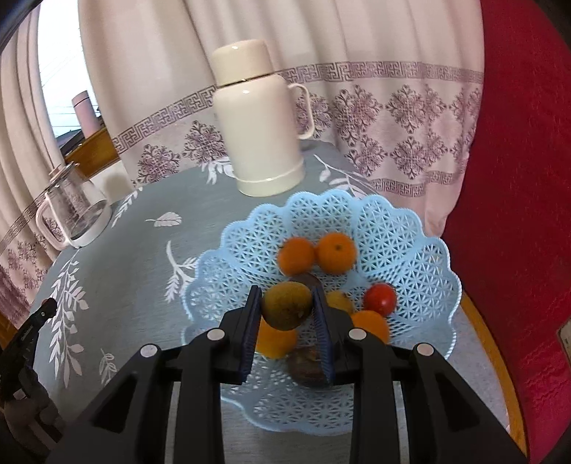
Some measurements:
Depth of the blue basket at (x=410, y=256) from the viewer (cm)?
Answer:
approx. 18.0 cm
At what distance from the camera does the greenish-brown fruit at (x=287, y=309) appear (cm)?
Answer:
approx. 10.9 cm
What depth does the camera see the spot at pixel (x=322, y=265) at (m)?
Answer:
approx. 0.206 m
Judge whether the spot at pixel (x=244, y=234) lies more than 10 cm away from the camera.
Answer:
yes
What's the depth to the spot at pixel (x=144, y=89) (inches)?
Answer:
approx. 16.0 in
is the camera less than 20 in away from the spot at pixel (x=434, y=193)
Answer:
no
